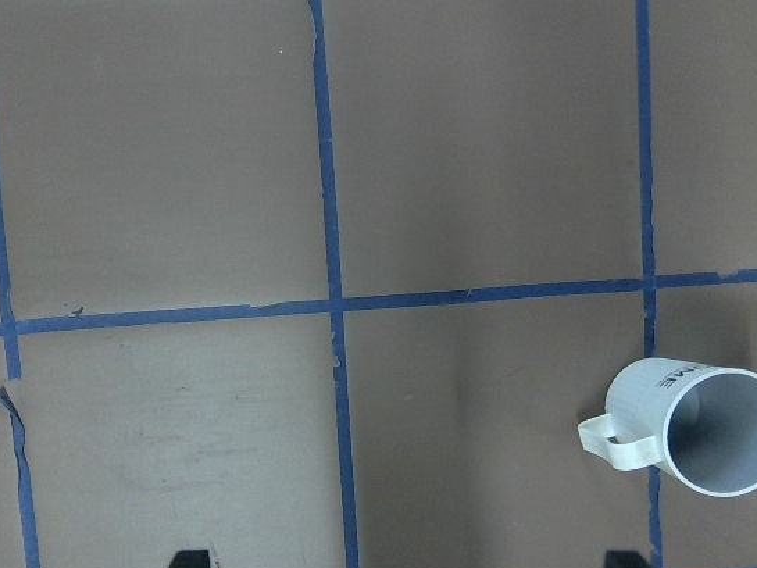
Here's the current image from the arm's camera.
The cup sits 39.6cm from the gripper's fingertips.
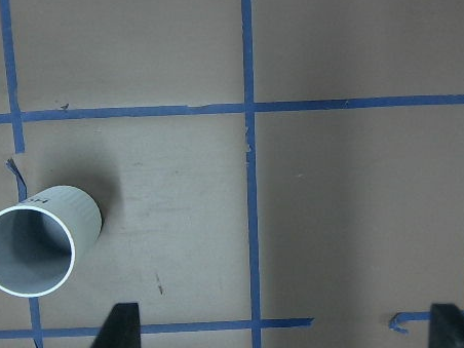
The cup sits 39.7cm from the gripper's fingertips.
